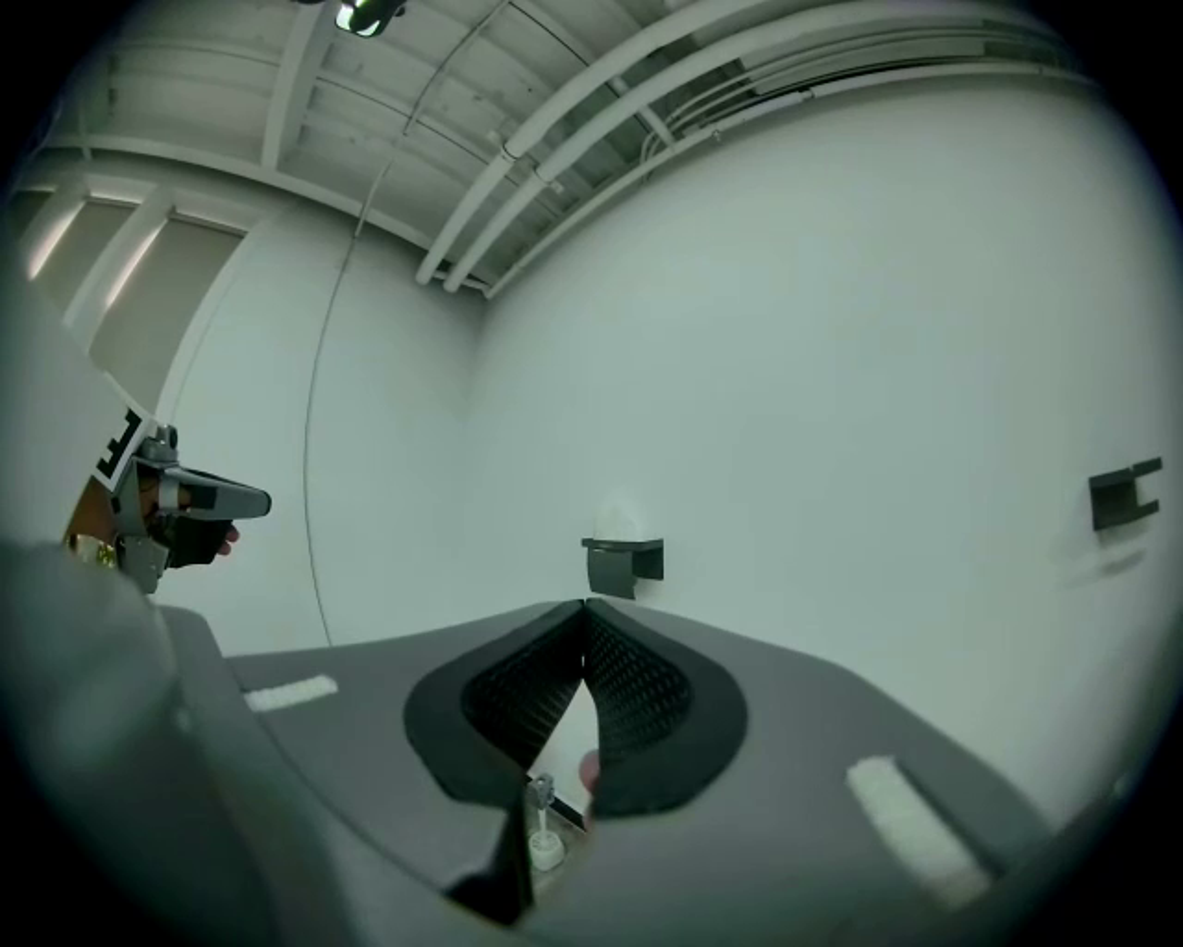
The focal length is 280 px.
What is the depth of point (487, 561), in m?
1.253
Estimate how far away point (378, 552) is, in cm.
118.7
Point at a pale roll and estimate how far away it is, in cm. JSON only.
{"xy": [621, 520], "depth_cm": 80.6}
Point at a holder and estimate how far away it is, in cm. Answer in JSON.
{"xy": [621, 563], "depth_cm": 67.0}
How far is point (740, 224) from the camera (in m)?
0.665
